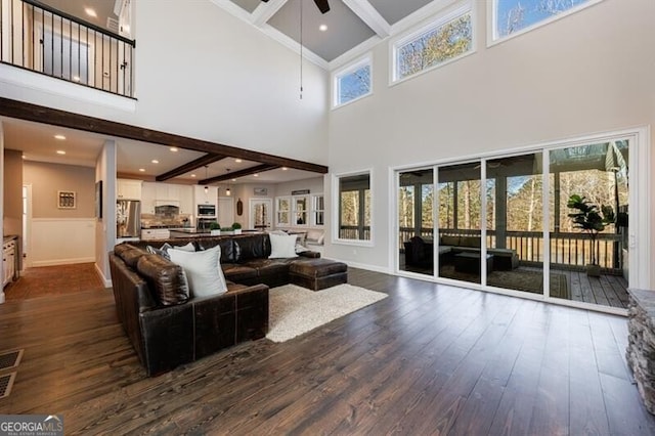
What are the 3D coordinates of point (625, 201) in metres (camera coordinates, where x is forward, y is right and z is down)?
(3.45, 3.87, -0.22)

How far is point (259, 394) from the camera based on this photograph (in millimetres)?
1901

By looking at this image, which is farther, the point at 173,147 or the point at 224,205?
the point at 224,205

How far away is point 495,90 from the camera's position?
4.43m

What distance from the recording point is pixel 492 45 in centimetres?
445

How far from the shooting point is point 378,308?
3.64 meters

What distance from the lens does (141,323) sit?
2074 millimetres

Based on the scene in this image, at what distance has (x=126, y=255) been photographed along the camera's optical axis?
117 inches

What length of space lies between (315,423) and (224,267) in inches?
124

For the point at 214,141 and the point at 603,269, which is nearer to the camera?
the point at 603,269

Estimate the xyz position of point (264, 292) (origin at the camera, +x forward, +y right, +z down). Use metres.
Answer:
(2.77, -0.66, 0.77)

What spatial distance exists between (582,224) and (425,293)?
2391mm

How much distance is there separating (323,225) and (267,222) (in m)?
3.38

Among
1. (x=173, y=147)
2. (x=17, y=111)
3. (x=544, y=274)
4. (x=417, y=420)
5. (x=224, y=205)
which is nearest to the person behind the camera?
(x=417, y=420)

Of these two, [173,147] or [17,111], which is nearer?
[17,111]

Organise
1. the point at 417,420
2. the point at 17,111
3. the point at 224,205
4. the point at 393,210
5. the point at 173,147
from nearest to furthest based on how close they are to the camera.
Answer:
the point at 417,420
the point at 17,111
the point at 173,147
the point at 393,210
the point at 224,205

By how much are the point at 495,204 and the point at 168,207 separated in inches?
357

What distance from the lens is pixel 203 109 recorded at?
4836 millimetres

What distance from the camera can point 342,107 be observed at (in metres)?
6.90

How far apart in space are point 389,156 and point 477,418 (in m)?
4.96

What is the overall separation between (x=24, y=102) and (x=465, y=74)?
6517mm

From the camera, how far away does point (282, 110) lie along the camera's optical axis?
6098mm

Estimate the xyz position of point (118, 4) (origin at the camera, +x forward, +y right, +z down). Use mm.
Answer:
(5590, -4398, -4484)
